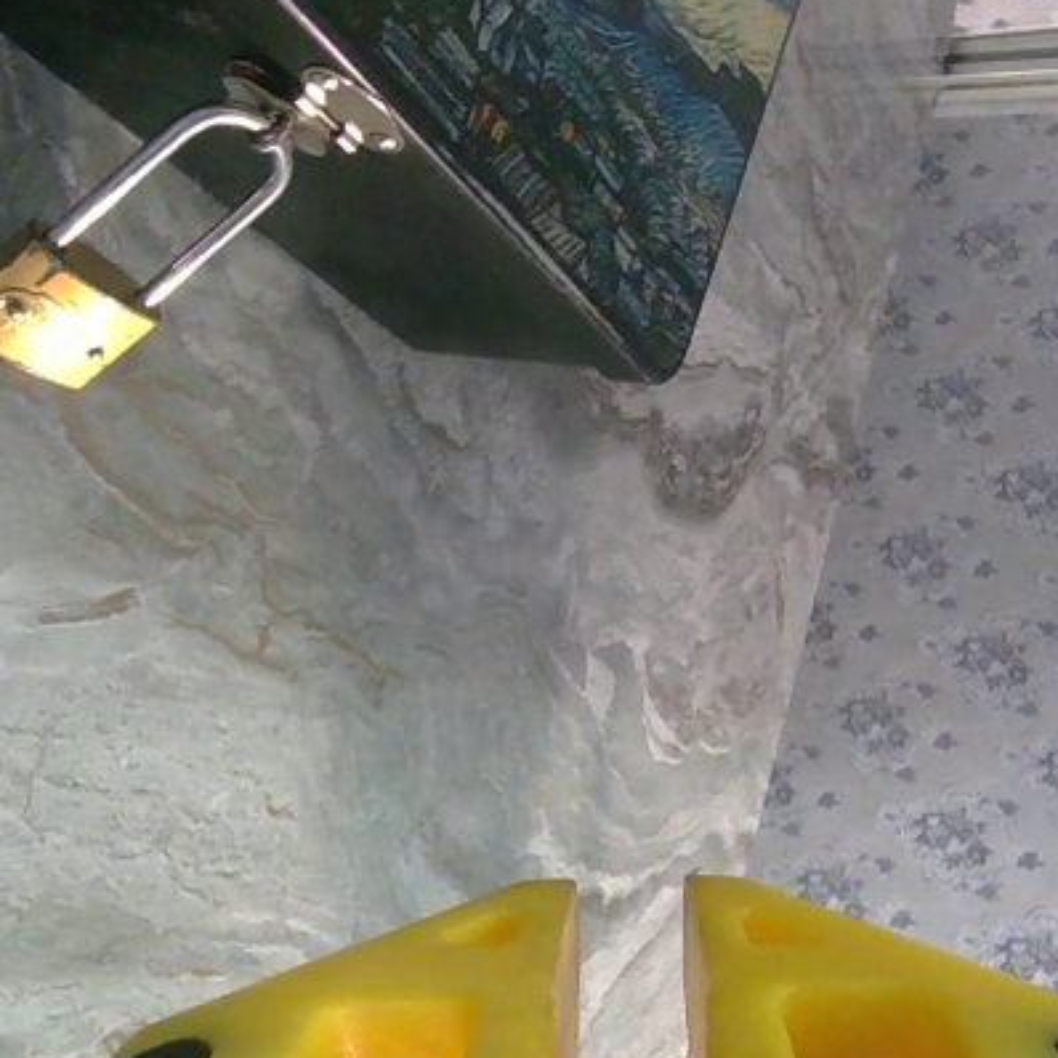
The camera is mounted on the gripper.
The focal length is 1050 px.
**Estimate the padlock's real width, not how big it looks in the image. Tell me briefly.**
Around 0.9 in across.

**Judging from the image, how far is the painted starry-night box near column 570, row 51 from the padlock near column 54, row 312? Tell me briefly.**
Roughly 4.6 in.

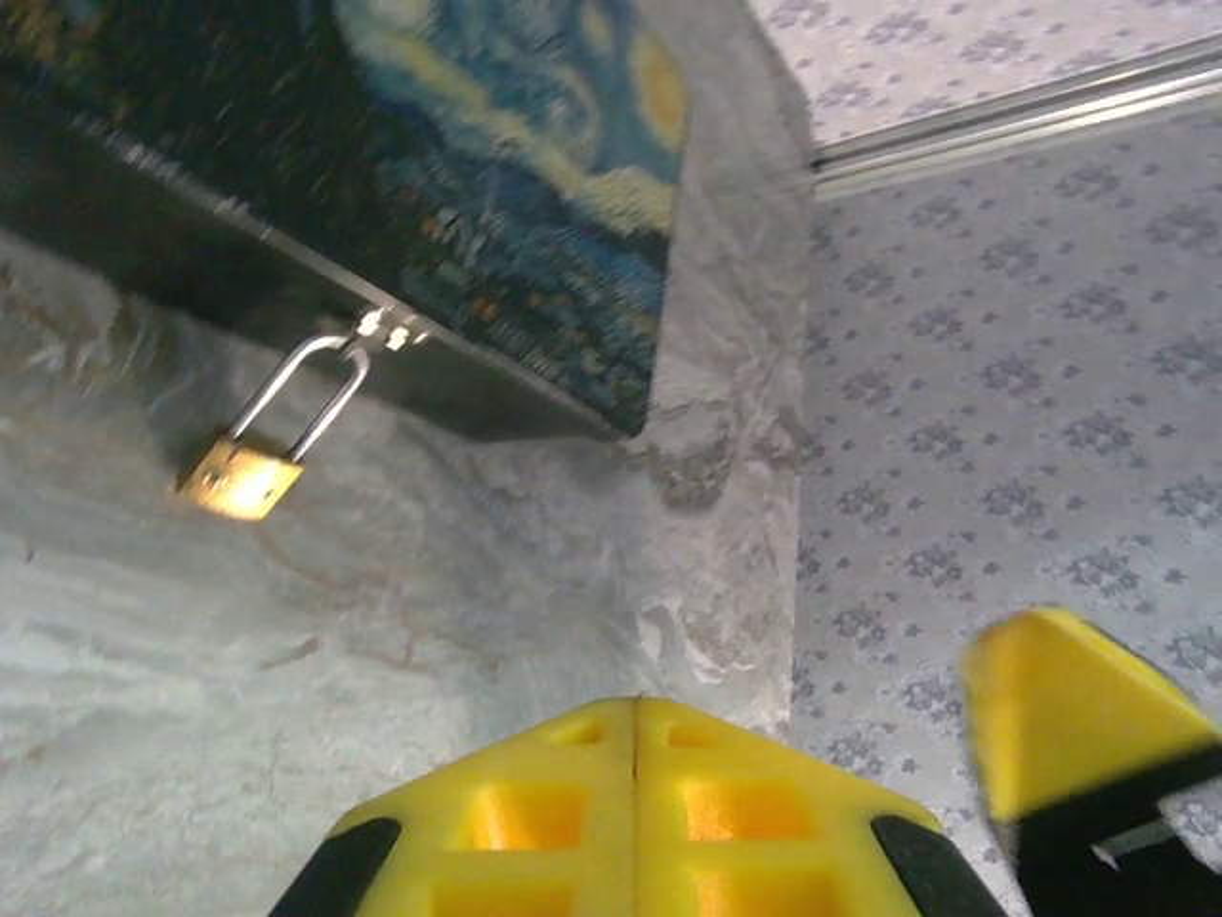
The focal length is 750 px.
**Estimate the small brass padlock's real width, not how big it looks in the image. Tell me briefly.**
Around 1.0 in across.

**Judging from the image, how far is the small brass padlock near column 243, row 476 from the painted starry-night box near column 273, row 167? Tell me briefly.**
Roughly 4.0 in.

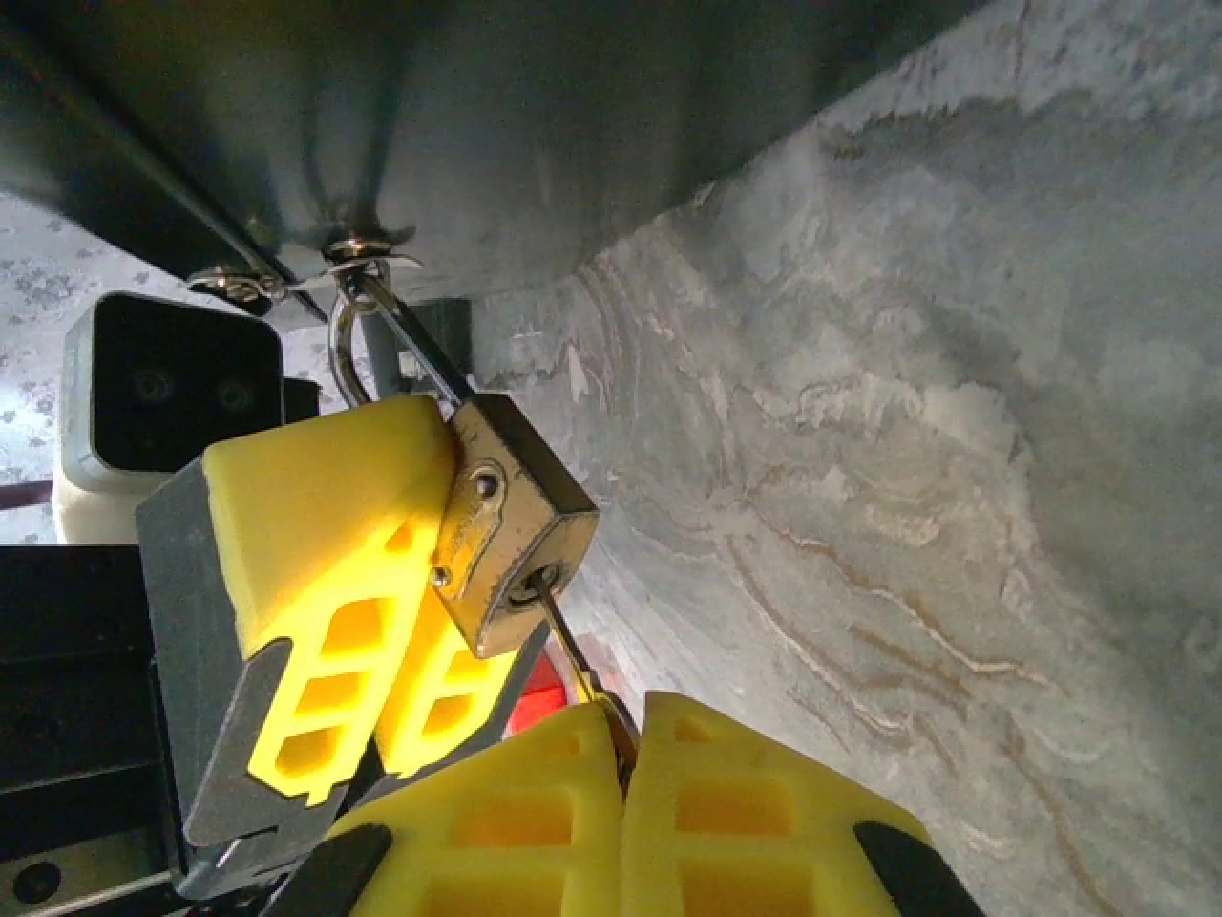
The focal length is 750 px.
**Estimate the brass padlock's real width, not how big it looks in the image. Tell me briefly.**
Around 0.9 in across.

